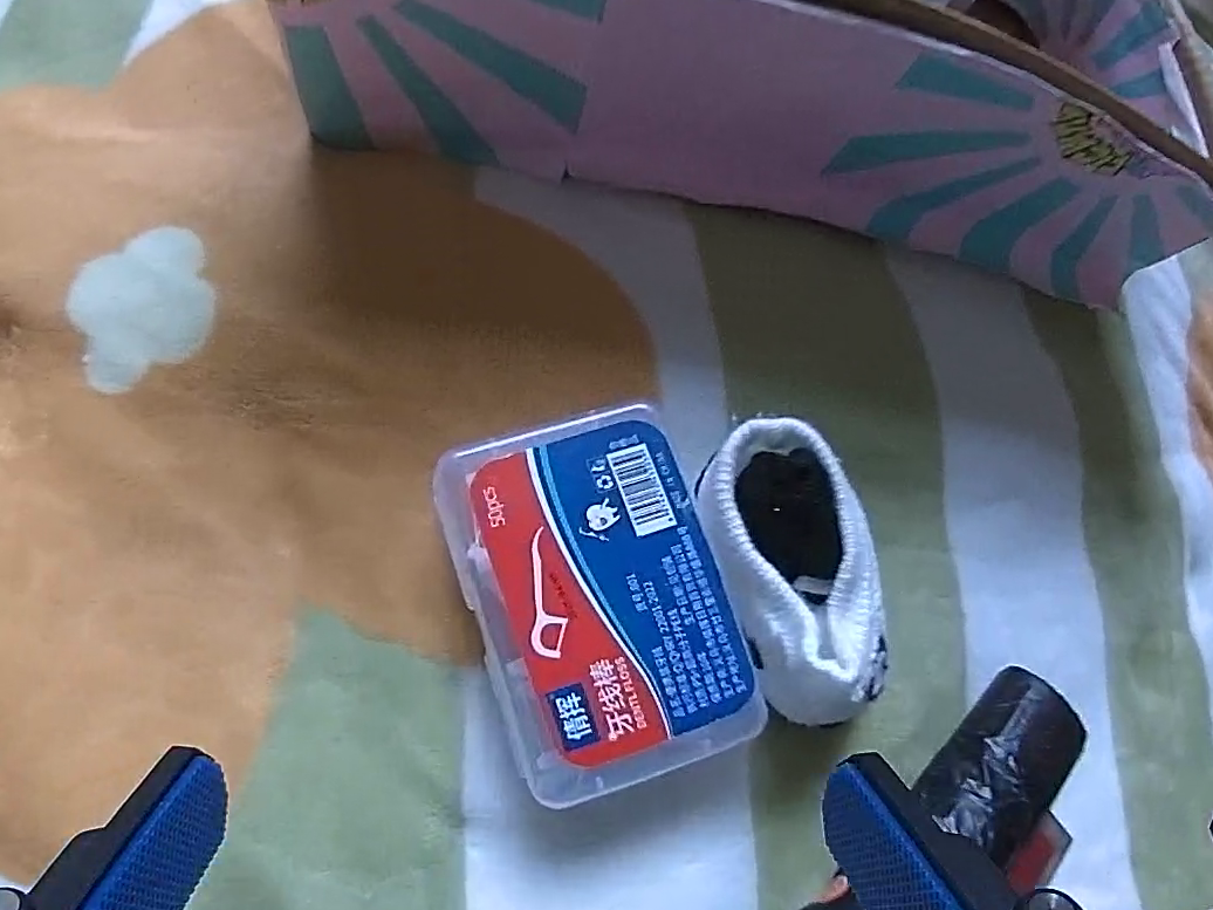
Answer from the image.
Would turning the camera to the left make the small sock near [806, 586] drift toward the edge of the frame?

Yes

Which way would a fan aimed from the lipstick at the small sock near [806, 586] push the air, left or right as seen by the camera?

Left

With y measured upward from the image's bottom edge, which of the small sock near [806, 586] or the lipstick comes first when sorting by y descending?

The small sock

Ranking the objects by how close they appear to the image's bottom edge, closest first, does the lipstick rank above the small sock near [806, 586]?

Yes

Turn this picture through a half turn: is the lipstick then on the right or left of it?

Left

